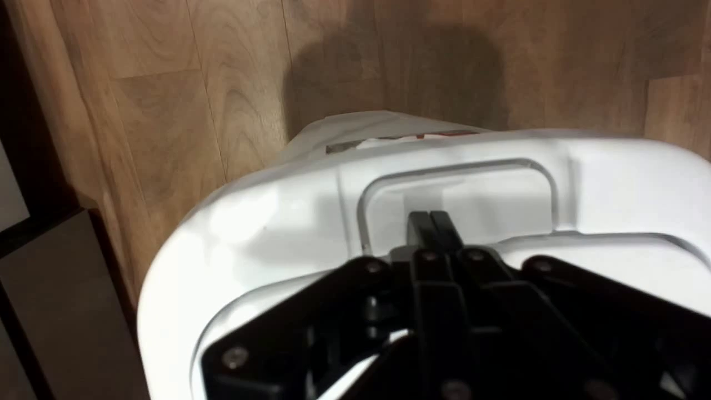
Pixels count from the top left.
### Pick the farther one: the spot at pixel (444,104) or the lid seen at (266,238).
That's the spot at pixel (444,104).

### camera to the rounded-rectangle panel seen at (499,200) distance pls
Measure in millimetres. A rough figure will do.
Depth: 179 mm.

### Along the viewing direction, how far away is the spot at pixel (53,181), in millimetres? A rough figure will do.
That's 730 mm.

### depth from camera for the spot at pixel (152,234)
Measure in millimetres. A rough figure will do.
Somewhere near 776 mm.

